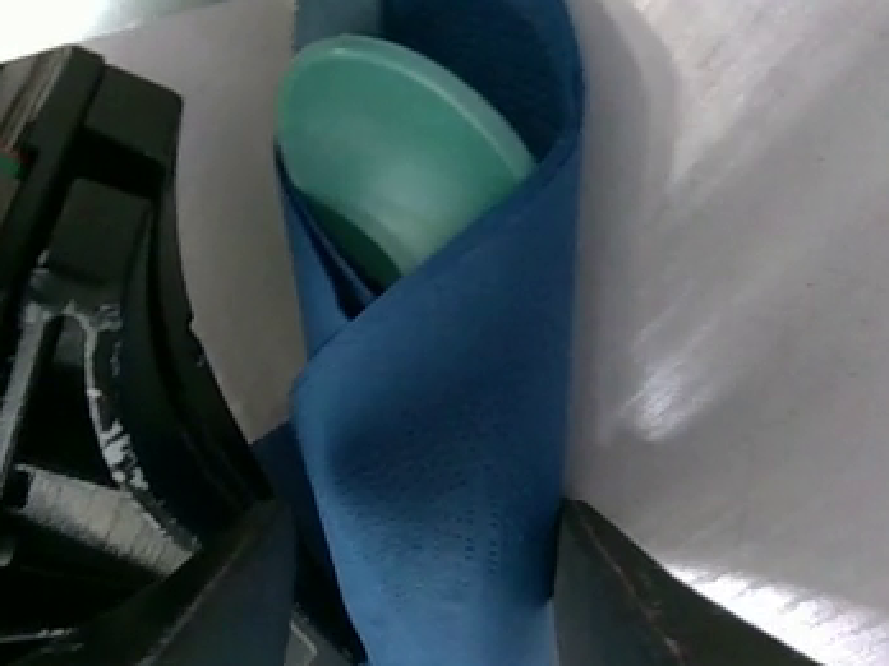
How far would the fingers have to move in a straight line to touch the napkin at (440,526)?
0.4 centimeters
